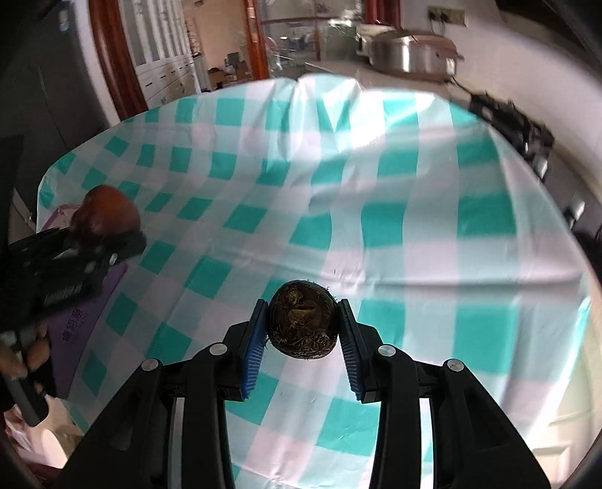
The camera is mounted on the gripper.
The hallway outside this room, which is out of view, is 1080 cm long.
- How far back from the lens is the spot at (171, 74) in inches?
= 55.4
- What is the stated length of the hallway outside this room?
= The hallway is stated to be 1080 cm long.
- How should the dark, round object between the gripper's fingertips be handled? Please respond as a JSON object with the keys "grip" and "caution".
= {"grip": "Hold it evenly from both sides with gentle pressure", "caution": "Avoid squeezing hard, as it may be damaged or slip out"}
- depth from camera for the spot at pixel (302, 325)
Give it in inches.
= 3.9
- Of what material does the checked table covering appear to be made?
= Thin, shiny plastic
- How far away from the viewer does the spot at (229, 378) sit in inches?
= 2.4
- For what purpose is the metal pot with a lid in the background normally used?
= Cooking food
